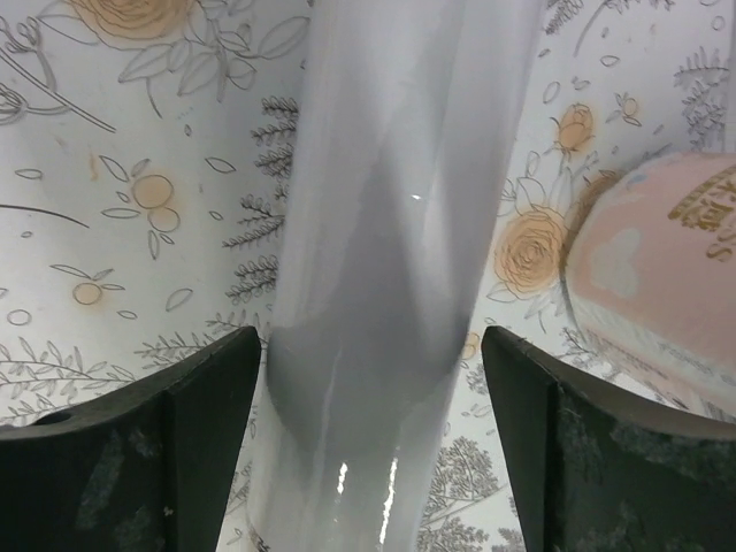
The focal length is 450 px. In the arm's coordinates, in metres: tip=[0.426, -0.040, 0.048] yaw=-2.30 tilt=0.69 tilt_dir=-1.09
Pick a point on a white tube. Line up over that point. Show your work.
White tube: at (378, 230)
Spot straight below the gripper: (367, 339)
Error right in the image ≈ -0.004 m
Error up in the image ≈ 0.039 m
Image right, in the arm's axes = (cos(yaw), sin(yaw)) = (cos(-2.30), sin(-2.30)) = (-0.666, -0.746)
Image up, in the arm's axes = (-sin(yaw), cos(yaw)) = (0.746, -0.666)
Move = error right * image right + error up * image up = -0.004 * (-0.666, -0.746) + 0.039 * (0.746, -0.666) = (0.032, -0.023) m
Target = tip + move = (0.426, -0.040) + (0.032, -0.023) = (0.458, -0.063) m
Distance to move = sqrt(0.032^2 + (-0.023)^2) = 0.039 m
Lined up before the move (within 0.02 m)? 0.039 >= 0.02, so no
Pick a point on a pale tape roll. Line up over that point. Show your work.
Pale tape roll: at (644, 265)
Spot straight below the gripper: (367, 339)
Error right in the image ≈ 0.111 m
Error up in the image ≈ 0.019 m
Image right, in the arm's axes = (cos(yaw), sin(yaw)) = (cos(-2.30), sin(-2.30)) = (-0.666, -0.746)
Image up, in the arm's axes = (-sin(yaw), cos(yaw)) = (0.746, -0.666)
Move = error right * image right + error up * image up = 0.111 * (-0.666, -0.746) + 0.019 * (0.746, -0.666) = (-0.060, -0.095) m
Target = tip + move = (0.426, -0.040) + (-0.060, -0.095) = (0.366, -0.135) m
Distance to move = sqrt((-0.060)^2 + (-0.095)^2) = 0.112 m
Lined up before the move (within 0.02 m)? 0.112 >= 0.02, so no
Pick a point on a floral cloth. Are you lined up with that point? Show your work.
Floral cloth: at (115, 242)
Spot straight below the gripper: (367, 339)
Error right in the image ≈ -0.080 m
Error up in the image ≈ 0.031 m
Image right, in the arm's axes = (cos(yaw), sin(yaw)) = (cos(-2.30), sin(-2.30)) = (-0.666, -0.746)
Image up, in the arm's axes = (-sin(yaw), cos(yaw)) = (0.746, -0.666)
Move = error right * image right + error up * image up = -0.080 * (-0.666, -0.746) + 0.031 * (0.746, -0.666) = (0.076, 0.039) m
Target = tip + move = (0.426, -0.040) + (0.076, 0.039) = (0.502, -0.001) m
Distance to move = sqrt(0.076^2 + 0.039^2) = 0.085 m
Lined up (within 0.02 m)? 0.085 >= 0.02, so no
